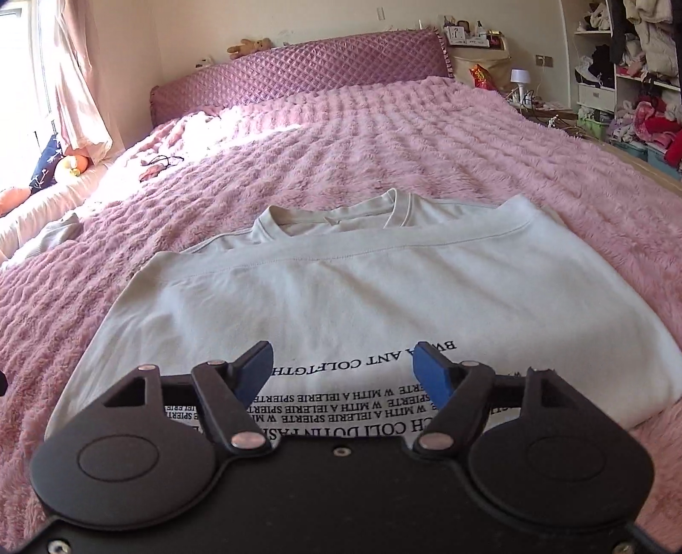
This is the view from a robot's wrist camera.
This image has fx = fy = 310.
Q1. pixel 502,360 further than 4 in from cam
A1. Yes.

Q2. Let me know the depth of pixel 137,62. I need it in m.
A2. Roughly 1.398 m.

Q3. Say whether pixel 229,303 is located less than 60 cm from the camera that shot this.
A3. Yes.

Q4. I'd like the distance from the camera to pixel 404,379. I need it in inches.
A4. Roughly 7.1 in from the viewpoint.

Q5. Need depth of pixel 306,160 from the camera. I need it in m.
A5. 0.703 m from the camera.

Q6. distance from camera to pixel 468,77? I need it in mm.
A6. It's about 1542 mm away.

